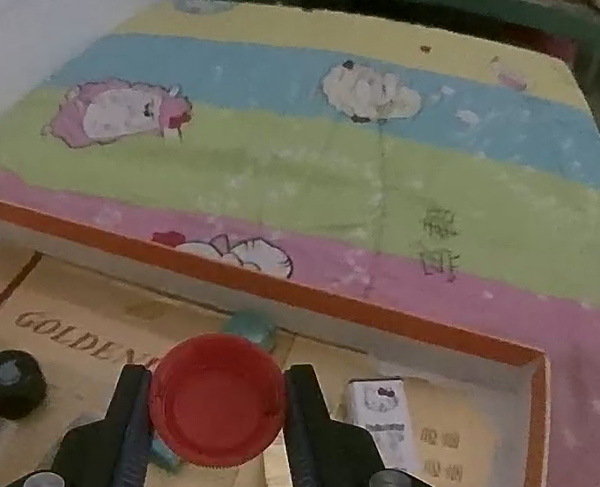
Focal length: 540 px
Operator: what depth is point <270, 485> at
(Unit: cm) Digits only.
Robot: 18.0
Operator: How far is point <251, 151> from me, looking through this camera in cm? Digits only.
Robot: 36.4
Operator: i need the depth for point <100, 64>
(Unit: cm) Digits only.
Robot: 46.5
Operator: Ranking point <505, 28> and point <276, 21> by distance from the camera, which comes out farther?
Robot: point <505, 28>
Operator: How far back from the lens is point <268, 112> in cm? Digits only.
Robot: 40.5
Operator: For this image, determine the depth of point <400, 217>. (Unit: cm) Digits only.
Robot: 32.6
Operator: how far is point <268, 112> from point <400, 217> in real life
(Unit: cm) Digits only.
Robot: 14.2
